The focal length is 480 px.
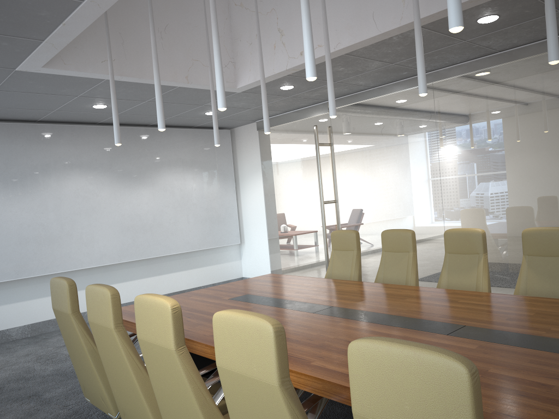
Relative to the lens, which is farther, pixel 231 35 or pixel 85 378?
pixel 231 35

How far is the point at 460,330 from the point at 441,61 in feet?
14.2

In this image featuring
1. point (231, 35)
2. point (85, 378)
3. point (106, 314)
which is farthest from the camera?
point (231, 35)

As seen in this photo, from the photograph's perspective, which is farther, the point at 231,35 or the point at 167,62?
the point at 231,35

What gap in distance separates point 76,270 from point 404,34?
654cm

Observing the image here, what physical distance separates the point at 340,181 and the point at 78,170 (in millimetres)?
4516

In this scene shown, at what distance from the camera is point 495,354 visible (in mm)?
2724

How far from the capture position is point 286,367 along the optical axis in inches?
76.4

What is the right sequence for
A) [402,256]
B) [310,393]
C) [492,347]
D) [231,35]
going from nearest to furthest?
[492,347] < [310,393] < [402,256] < [231,35]

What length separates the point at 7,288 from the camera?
7.69 meters

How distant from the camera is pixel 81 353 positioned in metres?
3.81

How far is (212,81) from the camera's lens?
20.4 feet

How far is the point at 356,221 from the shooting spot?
8237mm

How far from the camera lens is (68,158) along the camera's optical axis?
8.20 metres

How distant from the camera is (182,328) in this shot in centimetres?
255

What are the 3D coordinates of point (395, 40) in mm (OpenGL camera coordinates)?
(1276, 1865, -5325)

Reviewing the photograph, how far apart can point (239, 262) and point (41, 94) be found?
18.5 feet

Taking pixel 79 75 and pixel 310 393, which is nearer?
pixel 310 393

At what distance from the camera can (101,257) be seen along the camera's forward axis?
27.9 feet

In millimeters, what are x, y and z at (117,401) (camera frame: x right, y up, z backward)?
(-1189, -1414, -3557)

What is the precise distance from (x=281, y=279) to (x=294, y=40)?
2.94 metres

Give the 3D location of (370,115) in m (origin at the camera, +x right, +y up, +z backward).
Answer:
(1.47, 1.52, -7.85)

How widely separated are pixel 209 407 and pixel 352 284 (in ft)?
9.35
